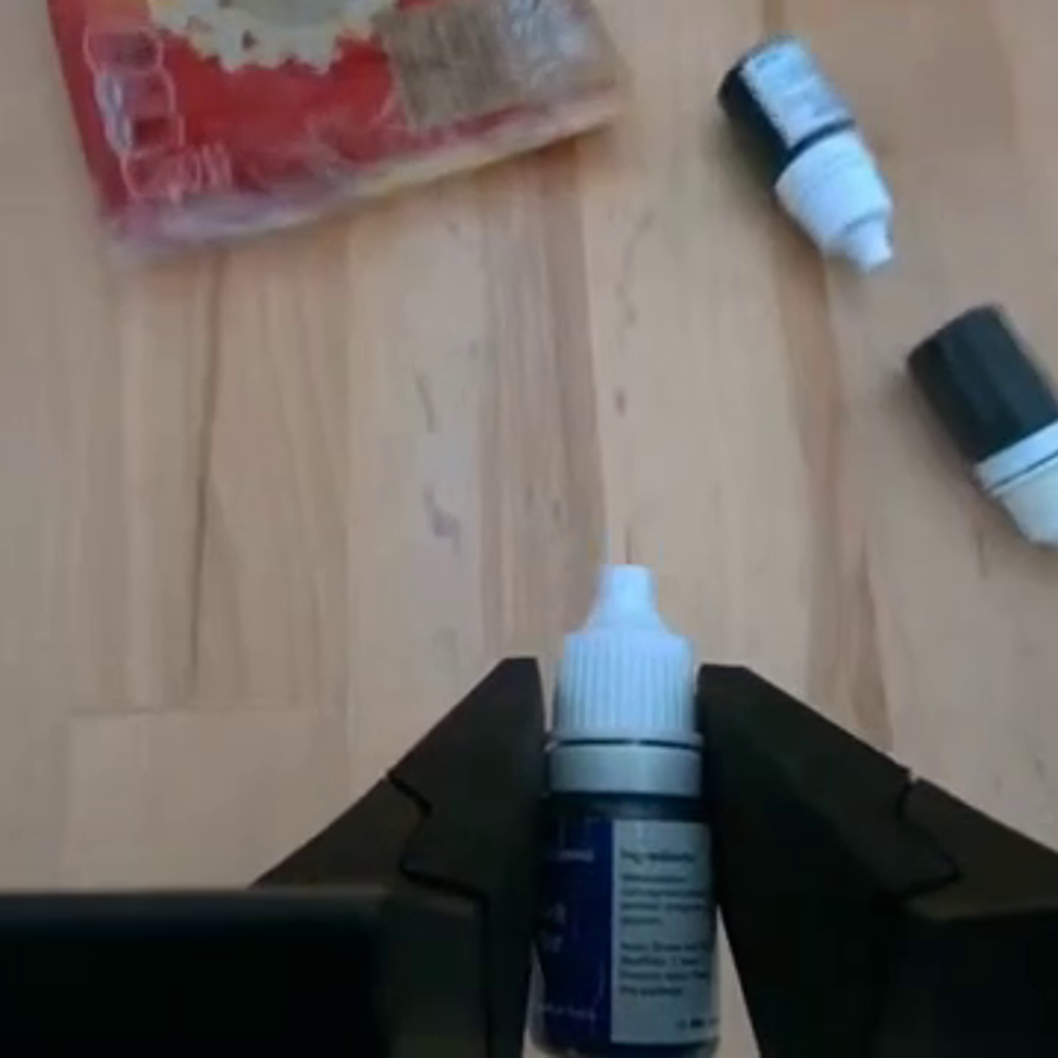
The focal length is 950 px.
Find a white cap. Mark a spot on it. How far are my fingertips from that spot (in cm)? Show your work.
Where the fingertips would meet: at (611, 696), depth ≈ 10.9 cm
White cap: at (624, 674), depth ≈ 9.2 cm
Forward = object depth - fingertip depth = 9.2 - 10.9 = -1.7 cm
Right of the fingertips ≈ 0.0 cm
Down from the fingertips ≈ -0.5 cm
Total distance = √(forward² + right² + down²) = √((-1.7)² + 0.0² + (-0.5)²) = 1.8 cm
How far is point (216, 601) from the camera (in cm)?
16.8
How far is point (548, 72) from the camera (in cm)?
18.6
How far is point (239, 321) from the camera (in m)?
0.18
